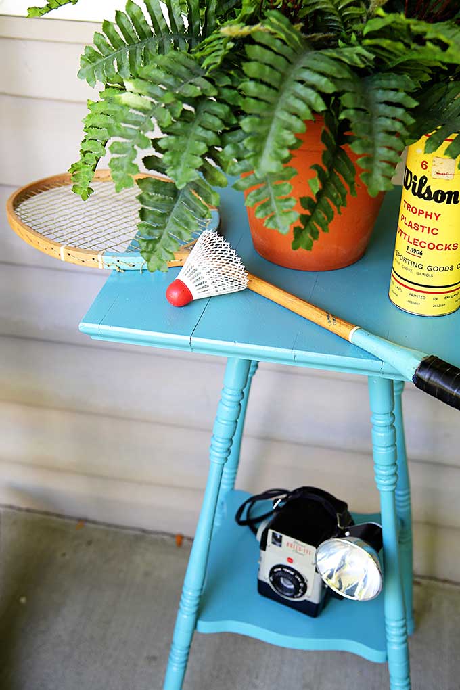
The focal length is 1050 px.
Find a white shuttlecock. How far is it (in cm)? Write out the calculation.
Pixel: (208, 271)
Opposite edges: (169, 302), (235, 251)
Apparent size = √((235 − 169)² + (302 − 251)²) = 83 px
Physical size ≈ 8.0 cm
Distance = focal length × physical size ÷ apparent size = 1050 × 8.0 ÷ 83 = 101.2 cm
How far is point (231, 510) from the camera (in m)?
1.471
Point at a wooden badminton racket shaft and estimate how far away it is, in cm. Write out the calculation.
Pixel: (300, 306)
Opposite edges: (247, 279), (350, 333)
Apparent size = √((350 − 247)² + (333 − 279)²) = 116 px
Physical size ≈ 11.0 cm
Distance = focal length × physical size ÷ apparent size = 1050 × 11.0 ÷ 116 = 99.6 cm
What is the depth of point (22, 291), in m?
1.532
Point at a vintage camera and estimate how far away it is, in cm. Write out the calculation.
Pixel: (295, 544)
Opposite edges: (287, 605), (304, 486)
Apparent size = √((304 − 287)² + (605 − 486)²) = 120 px
Physical size ≈ 14.7 cm
Distance = focal length × physical size ÷ apparent size = 1050 × 14.7 ÷ 120 = 128.6 cm
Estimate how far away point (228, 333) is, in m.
0.988
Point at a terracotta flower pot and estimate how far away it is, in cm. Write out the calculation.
Pixel: (340, 228)
Opposite edges: (311, 269), (322, 118)
Apparent size = √((322 − 311)² + (269 − 118)²) = 151 px
Physical size ≈ 14.9 cm
Distance = focal length × physical size ÷ apparent size = 1050 × 14.9 ÷ 151 = 103.6 cm
